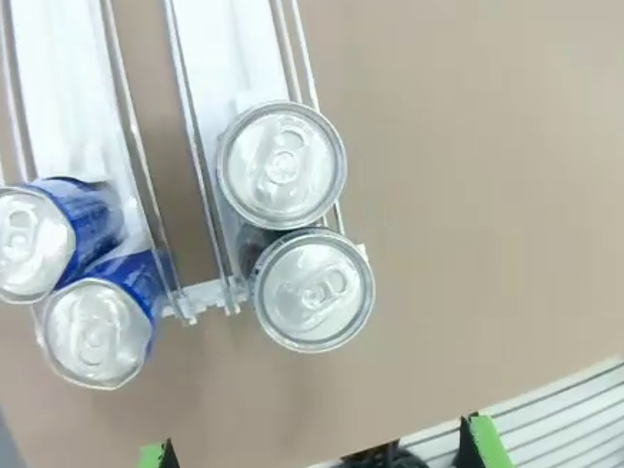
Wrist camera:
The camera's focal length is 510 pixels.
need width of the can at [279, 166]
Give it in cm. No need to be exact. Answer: 5
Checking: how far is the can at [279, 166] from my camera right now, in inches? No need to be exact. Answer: 8
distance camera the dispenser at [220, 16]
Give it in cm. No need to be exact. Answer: 31
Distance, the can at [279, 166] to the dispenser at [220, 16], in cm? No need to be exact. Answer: 18
